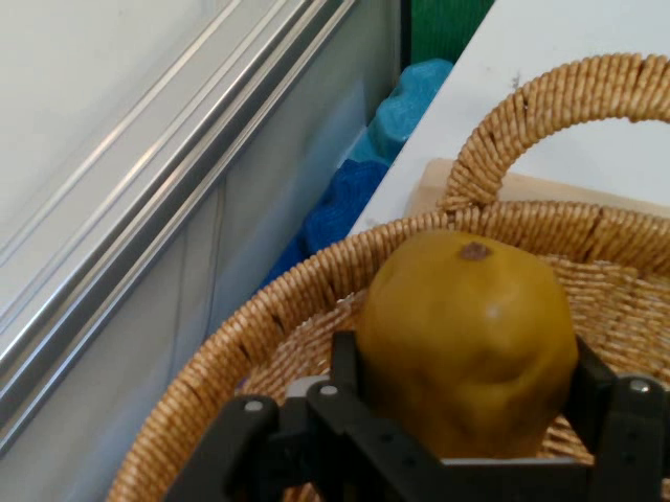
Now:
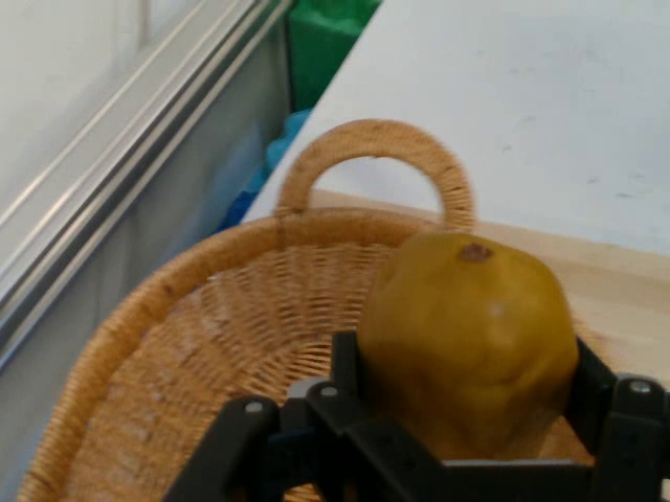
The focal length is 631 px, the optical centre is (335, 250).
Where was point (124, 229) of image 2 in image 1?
[210, 202]
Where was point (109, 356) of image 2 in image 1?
[186, 427]
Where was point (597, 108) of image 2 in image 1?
out of view
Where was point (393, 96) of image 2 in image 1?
[571, 36]
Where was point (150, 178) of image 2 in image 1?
[244, 142]
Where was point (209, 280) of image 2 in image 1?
[336, 305]
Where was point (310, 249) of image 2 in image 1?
hidden
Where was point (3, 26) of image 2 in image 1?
out of view
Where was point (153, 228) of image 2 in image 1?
[243, 201]
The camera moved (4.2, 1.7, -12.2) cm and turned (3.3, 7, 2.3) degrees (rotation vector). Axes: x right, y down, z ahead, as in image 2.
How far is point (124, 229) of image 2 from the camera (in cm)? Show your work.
Same point in image 1: (210, 202)
Lens distortion: small
With the camera's turn undone = (210, 202) rotated by (-3.3, -7, -2.3) degrees = (127, 244)
Shift in y = 244 - 229 = 15 px
Pixels from centre = 244 - 250 = -6 px
Depth = (focal length * move down - pixels from centre * move ahead) / shift = (631 * 1.7 - (-6) * (-12.2)) / 15 = (1072.7 - 73.2) / 15 = 999.5 / 15 = 66.6 cm
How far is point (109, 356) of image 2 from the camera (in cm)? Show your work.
Same point in image 1: (186, 427)
Lens distortion: small
With the camera's turn undone = (186, 427) rotated by (-3.3, -7, -2.3) degrees = (107, 482)
Shift in y = 482 - 356 = 126 px
Pixels from centre = 482 - 250 = 232 px
Depth = (focal length * move down - pixels from centre * move ahead) / shift = (631 * 1.7 - 232 * (-12.2)) / 126 = (1072.7 - (-2830.4)) / 126 = 3903.1 / 126 = 31.0 cm
